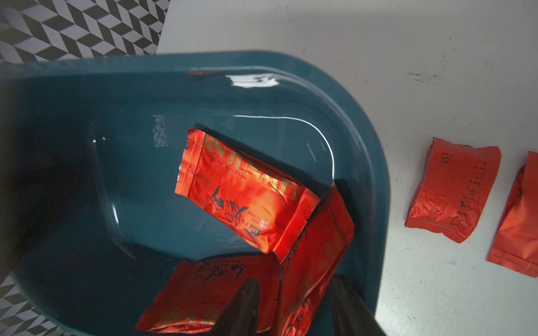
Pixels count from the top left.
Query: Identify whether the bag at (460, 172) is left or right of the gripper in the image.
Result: right
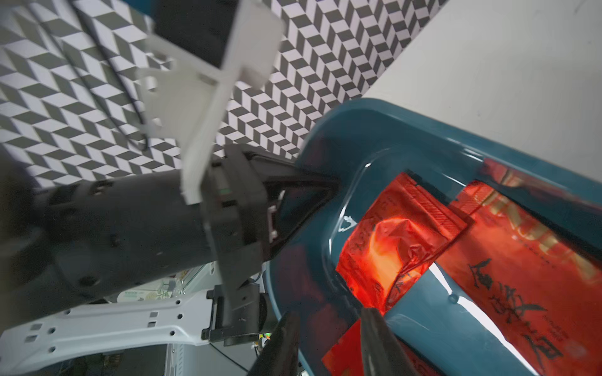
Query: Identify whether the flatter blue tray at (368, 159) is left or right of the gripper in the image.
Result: right
